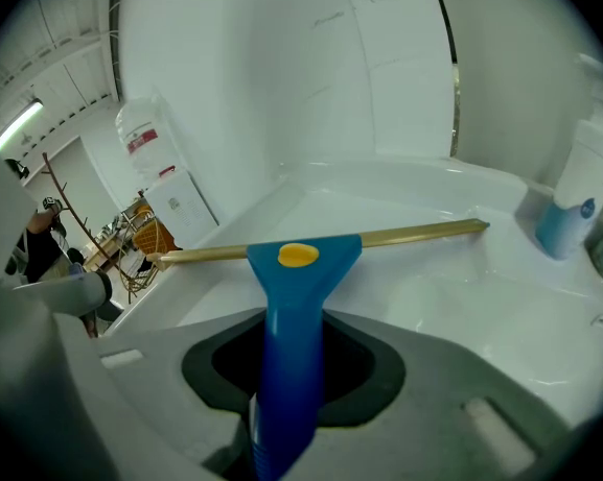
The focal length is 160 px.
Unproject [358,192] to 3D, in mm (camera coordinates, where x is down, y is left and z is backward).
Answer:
(-69, -84, -216)

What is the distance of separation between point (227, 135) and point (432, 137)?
0.45 meters

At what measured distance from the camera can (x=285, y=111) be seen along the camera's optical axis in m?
0.22

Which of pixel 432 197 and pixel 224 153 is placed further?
pixel 224 153

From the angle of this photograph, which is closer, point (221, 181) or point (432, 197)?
point (432, 197)

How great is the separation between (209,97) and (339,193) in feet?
1.43

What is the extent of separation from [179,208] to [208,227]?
0.23m

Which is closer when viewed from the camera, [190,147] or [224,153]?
[224,153]

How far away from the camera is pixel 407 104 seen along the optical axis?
0.12m

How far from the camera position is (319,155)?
24.4cm

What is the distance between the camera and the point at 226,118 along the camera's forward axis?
311 mm

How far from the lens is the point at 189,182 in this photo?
768 millimetres

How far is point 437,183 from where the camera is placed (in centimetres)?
14.4

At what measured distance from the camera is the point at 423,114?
0.386 feet

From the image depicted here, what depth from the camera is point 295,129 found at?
0.774 ft

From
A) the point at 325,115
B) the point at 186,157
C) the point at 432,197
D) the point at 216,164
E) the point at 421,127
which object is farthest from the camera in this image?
the point at 186,157

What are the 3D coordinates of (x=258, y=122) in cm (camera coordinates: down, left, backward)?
(-24.1, 8.7, -26.8)

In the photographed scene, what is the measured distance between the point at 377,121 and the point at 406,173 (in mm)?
75

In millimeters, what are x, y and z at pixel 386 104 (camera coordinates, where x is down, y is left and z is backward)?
(-159, -101, -136)

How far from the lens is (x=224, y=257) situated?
0.458 feet

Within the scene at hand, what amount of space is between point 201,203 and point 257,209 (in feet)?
2.87

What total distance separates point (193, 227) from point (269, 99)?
3.078ft

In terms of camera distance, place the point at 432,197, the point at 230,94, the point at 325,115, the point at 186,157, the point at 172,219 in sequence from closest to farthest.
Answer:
the point at 432,197 < the point at 325,115 < the point at 230,94 < the point at 186,157 < the point at 172,219
